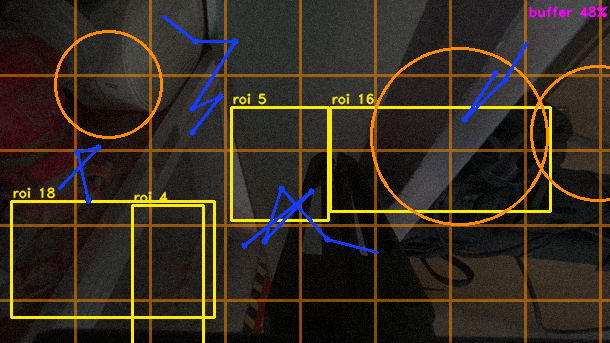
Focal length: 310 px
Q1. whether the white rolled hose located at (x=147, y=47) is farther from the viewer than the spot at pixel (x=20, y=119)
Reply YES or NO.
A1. YES

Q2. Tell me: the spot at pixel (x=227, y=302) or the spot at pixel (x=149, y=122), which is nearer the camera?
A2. the spot at pixel (x=149, y=122)

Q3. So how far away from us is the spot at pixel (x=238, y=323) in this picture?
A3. 126.3 centimeters

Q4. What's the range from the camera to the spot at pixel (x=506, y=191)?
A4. 28.8 centimeters

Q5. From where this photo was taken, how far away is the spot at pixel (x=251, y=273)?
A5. 140.2 centimeters

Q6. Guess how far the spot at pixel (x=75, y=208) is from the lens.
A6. 36.6 centimeters

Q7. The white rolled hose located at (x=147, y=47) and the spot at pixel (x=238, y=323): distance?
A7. 113.8 centimeters

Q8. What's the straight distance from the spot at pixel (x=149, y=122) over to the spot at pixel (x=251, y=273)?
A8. 105.3 centimeters

